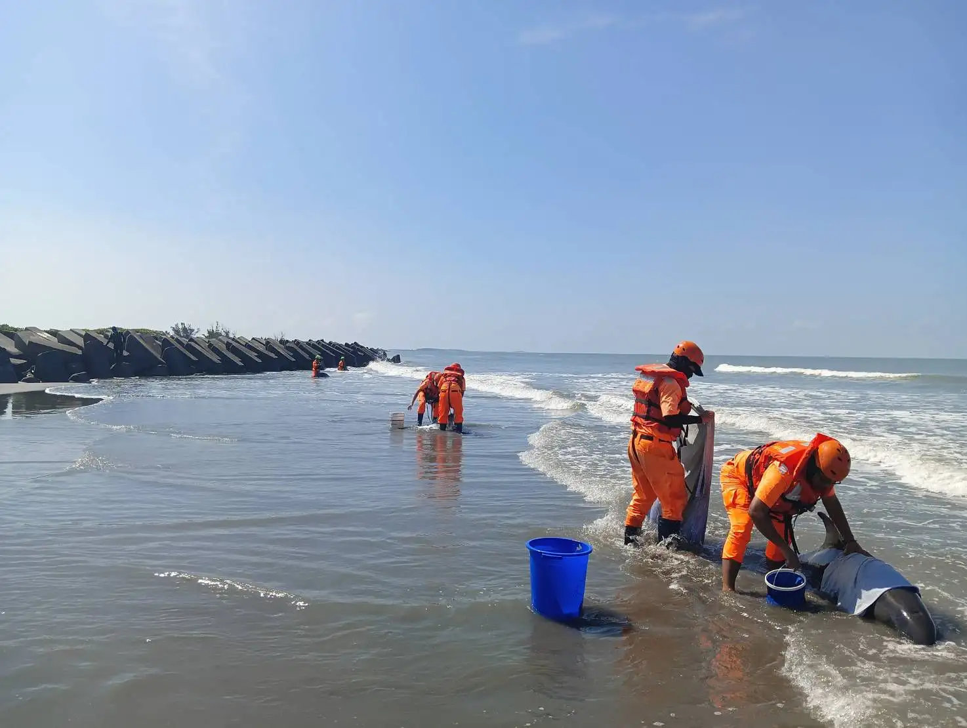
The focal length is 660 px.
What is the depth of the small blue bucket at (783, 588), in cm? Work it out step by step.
Endpoints: (764, 584), (806, 584)
Actual size ≈ 29.8 cm
Size in the image = 806 - 764 = 42 px
Depth = focal length × actual size / size in the image = 660 × 29.8 / 42 = 468.3 cm
